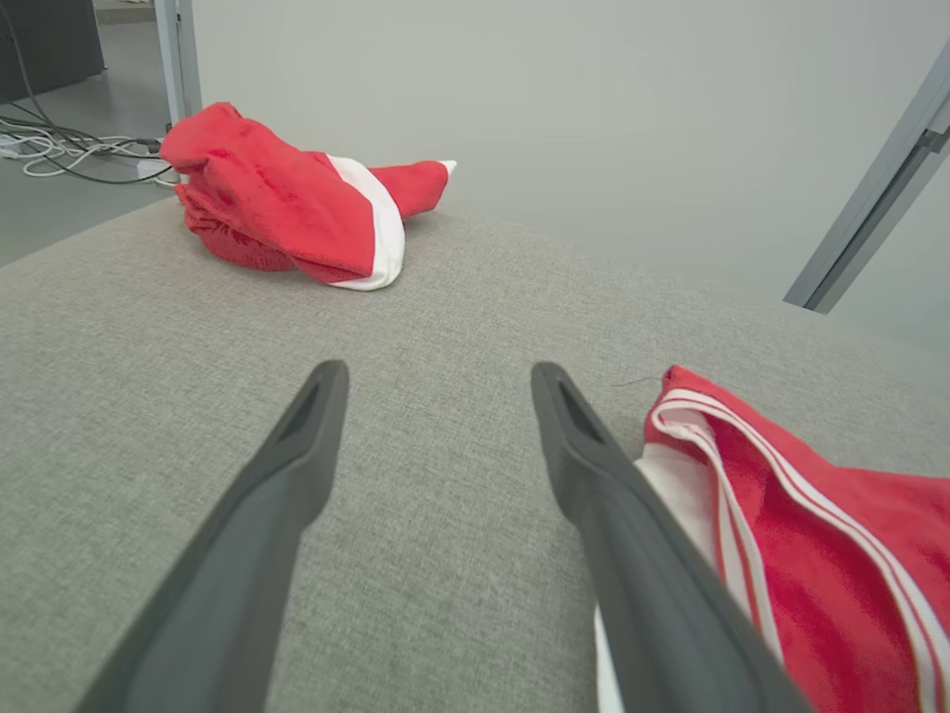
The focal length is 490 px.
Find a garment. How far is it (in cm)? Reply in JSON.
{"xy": [292, 209], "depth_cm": 27.5}
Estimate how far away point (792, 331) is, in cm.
33.9
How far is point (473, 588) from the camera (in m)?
0.17
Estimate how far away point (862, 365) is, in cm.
31.4
